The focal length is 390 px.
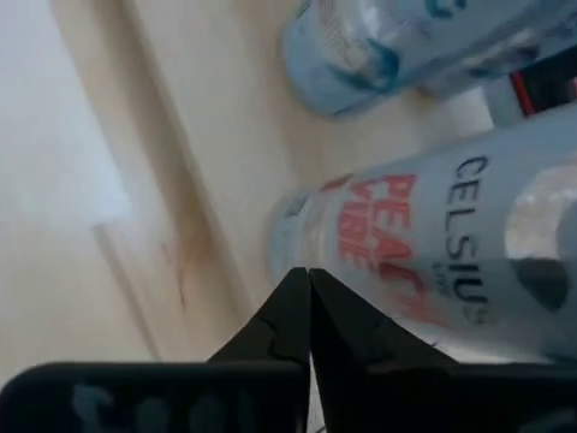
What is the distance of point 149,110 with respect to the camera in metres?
0.191

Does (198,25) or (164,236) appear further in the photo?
(164,236)

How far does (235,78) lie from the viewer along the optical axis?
163 millimetres

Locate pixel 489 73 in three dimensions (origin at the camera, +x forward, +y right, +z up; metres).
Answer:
(0.195, 0.099, 0.070)

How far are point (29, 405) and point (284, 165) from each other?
14.4 centimetres

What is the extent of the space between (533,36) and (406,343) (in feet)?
0.523

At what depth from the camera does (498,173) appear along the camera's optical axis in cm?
8.7

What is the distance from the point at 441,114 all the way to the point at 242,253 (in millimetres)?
148

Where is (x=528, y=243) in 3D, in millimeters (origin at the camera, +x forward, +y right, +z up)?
(79, 48, -5)

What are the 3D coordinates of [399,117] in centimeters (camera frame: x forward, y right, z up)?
(20.9, 5.9, 5.3)

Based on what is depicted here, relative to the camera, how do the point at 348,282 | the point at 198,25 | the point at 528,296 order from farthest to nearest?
the point at 198,25 → the point at 348,282 → the point at 528,296

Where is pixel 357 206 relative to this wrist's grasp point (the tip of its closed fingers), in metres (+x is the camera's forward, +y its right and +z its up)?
(0.011, 0.015, 0.022)

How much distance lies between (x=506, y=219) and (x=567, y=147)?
1.8 centimetres

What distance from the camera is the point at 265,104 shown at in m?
0.169

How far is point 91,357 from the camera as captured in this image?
0.169 meters

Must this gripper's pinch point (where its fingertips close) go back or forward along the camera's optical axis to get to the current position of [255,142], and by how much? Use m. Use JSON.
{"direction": "forward", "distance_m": 0.055}

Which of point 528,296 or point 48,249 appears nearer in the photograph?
point 528,296

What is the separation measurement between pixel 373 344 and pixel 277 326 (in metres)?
0.017

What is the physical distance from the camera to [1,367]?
0.153 m

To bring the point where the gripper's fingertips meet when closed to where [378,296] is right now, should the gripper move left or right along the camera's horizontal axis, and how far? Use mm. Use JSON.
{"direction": "right", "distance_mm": 20}

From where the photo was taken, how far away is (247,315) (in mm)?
151

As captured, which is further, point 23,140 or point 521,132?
point 23,140

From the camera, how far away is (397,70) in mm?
140

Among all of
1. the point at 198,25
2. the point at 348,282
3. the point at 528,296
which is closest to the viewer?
the point at 528,296

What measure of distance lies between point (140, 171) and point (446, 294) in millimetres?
149

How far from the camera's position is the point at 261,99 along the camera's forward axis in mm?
169

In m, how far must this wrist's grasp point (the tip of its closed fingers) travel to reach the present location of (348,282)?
0.017
